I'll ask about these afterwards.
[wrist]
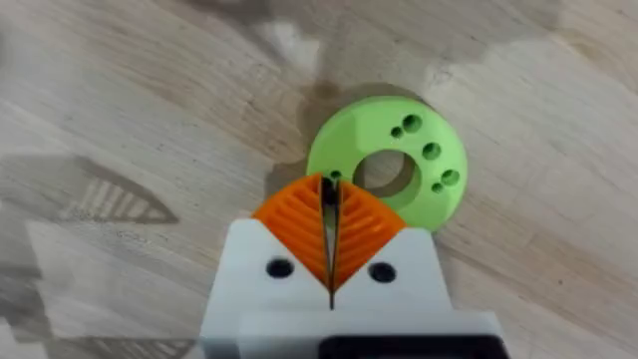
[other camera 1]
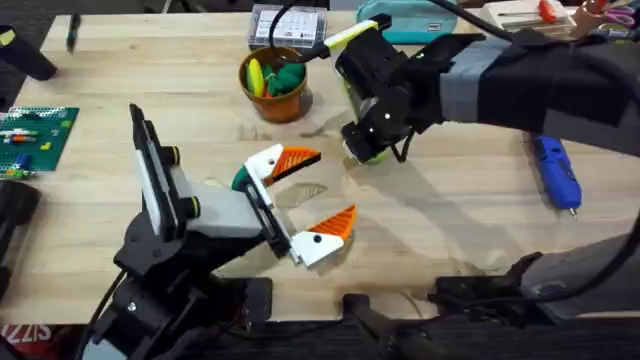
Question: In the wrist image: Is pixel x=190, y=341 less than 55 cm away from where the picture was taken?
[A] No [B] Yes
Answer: [B] Yes

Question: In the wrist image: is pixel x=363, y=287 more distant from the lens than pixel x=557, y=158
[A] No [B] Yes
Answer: [A] No

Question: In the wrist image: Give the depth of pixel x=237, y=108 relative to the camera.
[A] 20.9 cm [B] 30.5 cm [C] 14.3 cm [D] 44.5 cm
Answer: [A] 20.9 cm

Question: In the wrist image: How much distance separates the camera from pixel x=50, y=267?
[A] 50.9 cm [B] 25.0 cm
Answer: [B] 25.0 cm

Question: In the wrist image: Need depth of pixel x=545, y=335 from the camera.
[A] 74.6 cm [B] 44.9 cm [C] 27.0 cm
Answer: [C] 27.0 cm

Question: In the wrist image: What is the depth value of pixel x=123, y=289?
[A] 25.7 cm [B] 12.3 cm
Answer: [A] 25.7 cm

